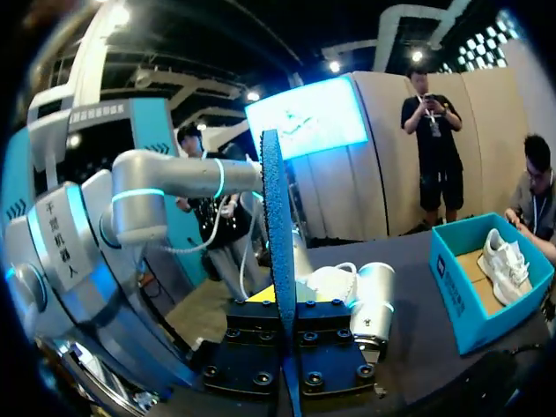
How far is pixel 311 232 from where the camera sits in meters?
2.323

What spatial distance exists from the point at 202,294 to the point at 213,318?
1.902 feet

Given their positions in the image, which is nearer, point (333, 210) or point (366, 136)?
point (366, 136)

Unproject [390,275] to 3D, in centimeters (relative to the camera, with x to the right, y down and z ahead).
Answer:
(25.1, 14.9, 34.0)

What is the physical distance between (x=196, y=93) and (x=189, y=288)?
173.39 inches

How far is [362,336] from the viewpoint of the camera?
250 mm

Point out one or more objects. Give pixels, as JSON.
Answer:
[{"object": "insole", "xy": [274, 219]}]

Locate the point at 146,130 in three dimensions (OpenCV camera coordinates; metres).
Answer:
(-1.774, -1.045, 1.870)

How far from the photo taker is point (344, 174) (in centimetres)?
169.4

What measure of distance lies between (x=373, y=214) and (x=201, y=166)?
1737 mm

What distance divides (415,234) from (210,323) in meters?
1.867

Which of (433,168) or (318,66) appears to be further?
(318,66)

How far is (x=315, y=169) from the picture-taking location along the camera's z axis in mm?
1930

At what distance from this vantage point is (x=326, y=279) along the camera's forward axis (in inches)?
13.41

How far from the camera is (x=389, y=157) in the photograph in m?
1.466

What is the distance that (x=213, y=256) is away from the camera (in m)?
1.251

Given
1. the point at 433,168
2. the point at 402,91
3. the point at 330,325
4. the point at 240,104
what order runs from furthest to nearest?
1. the point at 240,104
2. the point at 402,91
3. the point at 433,168
4. the point at 330,325

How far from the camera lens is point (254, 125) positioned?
5.519 feet
